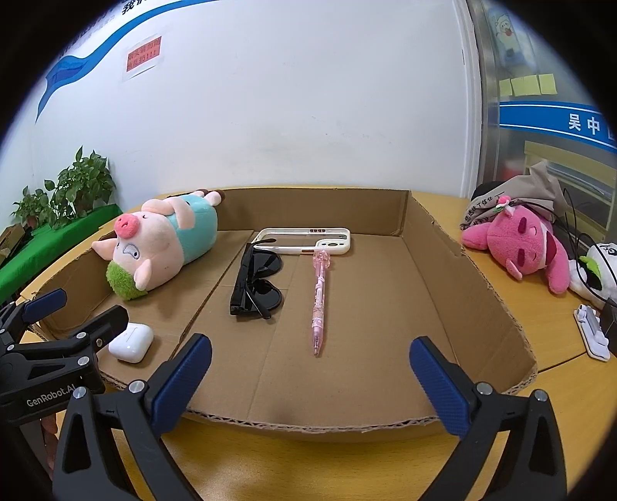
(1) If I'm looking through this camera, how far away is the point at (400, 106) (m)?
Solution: 0.662 meters
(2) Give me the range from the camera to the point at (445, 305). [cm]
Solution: 21.1 centimeters
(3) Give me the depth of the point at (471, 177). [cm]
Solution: 74.4 centimeters
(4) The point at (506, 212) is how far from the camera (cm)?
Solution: 27.7 centimeters
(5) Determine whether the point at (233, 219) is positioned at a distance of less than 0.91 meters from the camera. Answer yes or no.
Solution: yes
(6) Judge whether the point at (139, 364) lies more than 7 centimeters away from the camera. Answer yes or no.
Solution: yes
